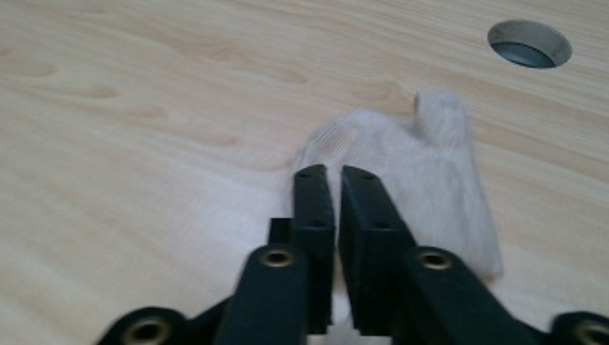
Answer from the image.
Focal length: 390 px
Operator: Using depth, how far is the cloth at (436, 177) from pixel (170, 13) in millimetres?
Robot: Measured point to point, the cloth at (436, 177) and pixel (170, 13) are 217 millimetres apart.
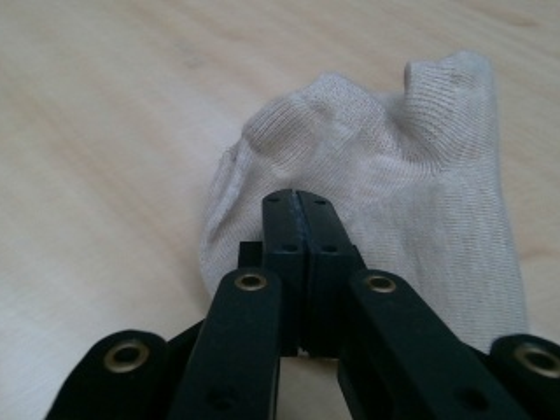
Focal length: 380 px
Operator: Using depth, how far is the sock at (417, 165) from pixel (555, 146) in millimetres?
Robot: Measured point to point, the sock at (417, 165) and pixel (555, 146) are 77 millimetres apart.
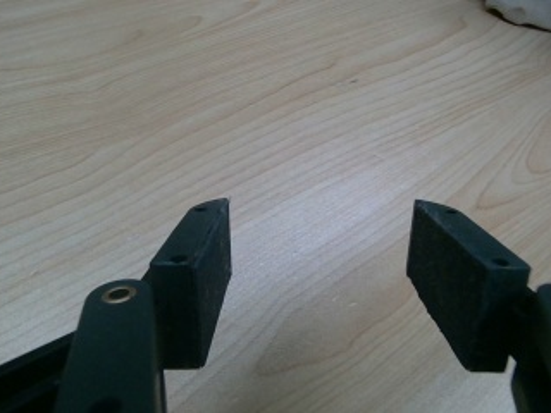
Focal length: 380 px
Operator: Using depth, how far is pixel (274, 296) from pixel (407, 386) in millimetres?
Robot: Measured point to point, pixel (274, 296) and pixel (407, 386) are 57 millimetres apart.
